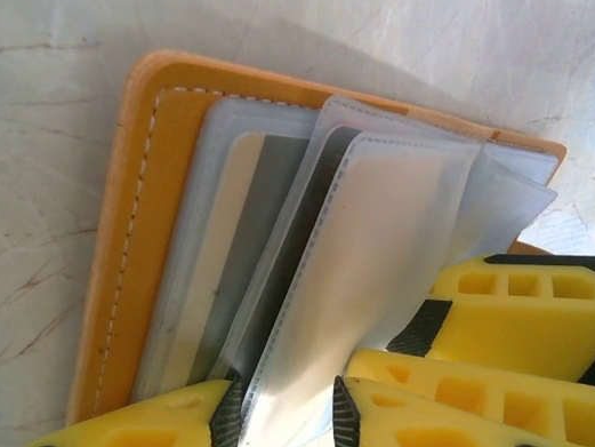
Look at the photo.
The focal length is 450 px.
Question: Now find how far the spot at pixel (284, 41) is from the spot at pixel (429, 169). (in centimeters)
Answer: 4.5 centimetres.

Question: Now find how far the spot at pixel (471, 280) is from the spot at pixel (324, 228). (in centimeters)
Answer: 6.7 centimetres.

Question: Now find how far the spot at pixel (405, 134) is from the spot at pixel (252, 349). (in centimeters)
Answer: 5.4 centimetres.

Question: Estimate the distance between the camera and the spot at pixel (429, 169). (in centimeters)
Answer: 10.1 centimetres.

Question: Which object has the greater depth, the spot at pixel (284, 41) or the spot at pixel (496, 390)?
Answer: The spot at pixel (496, 390).

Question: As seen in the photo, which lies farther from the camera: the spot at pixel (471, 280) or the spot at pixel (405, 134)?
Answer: The spot at pixel (471, 280).

